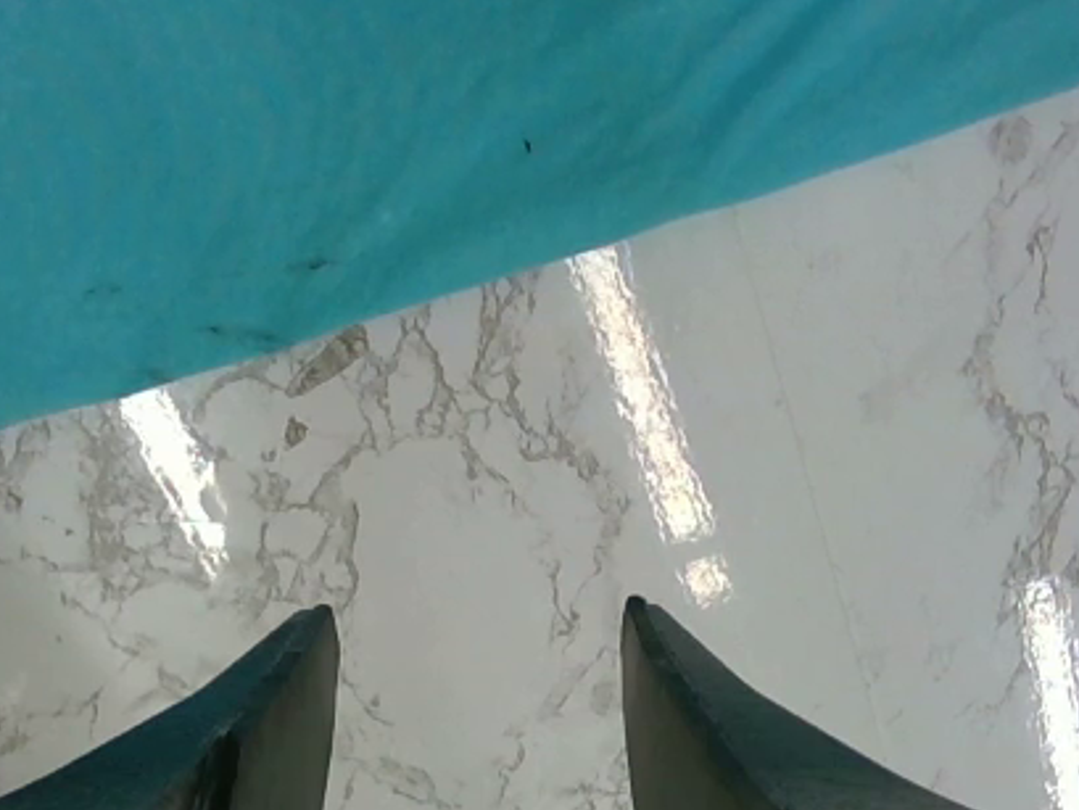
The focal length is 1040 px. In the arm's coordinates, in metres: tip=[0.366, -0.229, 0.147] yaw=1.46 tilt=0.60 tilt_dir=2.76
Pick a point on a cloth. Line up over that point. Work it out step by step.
Cloth: at (85, 130)
Spot straight below the gripper: (390, 419)
Offset right in the image ≈ -0.068 m
Offset up in the image ≈ 0.073 m
Image right, in the arm's axes = (cos(yaw), sin(yaw)) = (cos(1.46), sin(1.46)) = (0.111, 0.994)
Image up, in the arm's axes = (-sin(yaw), cos(yaw)) = (-0.994, 0.111)
Move = offset right · image right + offset up · image up = -0.068 · (0.111, 0.994) + 0.073 · (-0.994, 0.111) = (-0.080, -0.059) m
Goal = tip + move = (0.366, -0.229) + (-0.080, -0.059) = (0.286, -0.288) m
Length of the move = √((-0.080)² + (-0.059)²) = 0.099 m
Lined up before moving (within 0.02 m)? 0.099 ≥ 0.02, so no
